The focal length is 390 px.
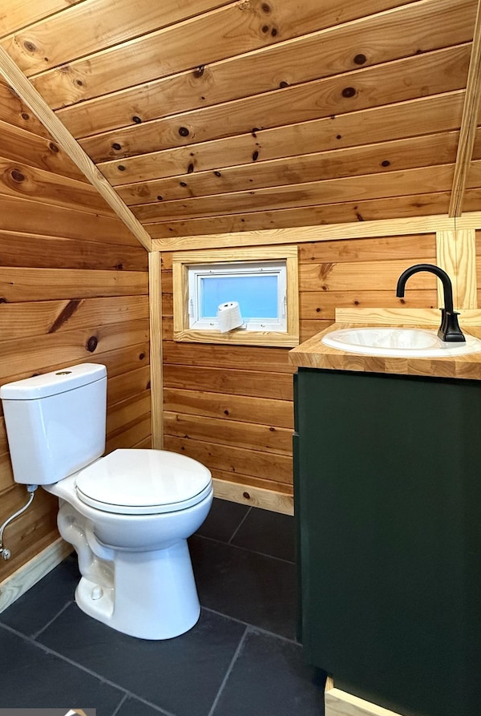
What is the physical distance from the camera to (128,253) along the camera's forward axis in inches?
76.2

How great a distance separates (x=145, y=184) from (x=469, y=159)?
1246mm

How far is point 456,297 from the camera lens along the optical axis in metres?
1.53

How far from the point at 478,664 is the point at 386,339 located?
91 centimetres

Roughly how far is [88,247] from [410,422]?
1457 mm

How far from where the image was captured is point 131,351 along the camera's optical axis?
1980 mm

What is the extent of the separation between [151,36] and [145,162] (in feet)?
1.54

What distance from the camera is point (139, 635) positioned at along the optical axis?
1241 mm

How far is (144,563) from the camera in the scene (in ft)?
4.07

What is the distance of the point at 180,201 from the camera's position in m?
1.78

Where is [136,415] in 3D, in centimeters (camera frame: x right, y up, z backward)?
(-55, -30, -204)

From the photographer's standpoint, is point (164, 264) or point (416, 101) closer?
point (416, 101)

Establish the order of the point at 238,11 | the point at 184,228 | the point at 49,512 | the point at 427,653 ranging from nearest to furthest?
the point at 427,653 < the point at 238,11 < the point at 49,512 < the point at 184,228

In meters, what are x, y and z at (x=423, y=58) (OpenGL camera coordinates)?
(0.50, 0.81, -1.08)

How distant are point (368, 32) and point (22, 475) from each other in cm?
171

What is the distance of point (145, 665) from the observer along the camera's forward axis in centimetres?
114

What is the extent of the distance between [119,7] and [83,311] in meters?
1.02

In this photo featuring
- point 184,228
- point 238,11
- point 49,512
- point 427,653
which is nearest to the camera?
point 427,653

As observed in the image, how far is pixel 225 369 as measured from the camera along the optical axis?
6.61 ft

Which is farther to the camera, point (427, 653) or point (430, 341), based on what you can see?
point (430, 341)

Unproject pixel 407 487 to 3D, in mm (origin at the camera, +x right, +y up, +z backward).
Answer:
(364, -282, -849)

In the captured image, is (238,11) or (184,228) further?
(184,228)

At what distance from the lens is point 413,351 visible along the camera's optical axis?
2.80ft
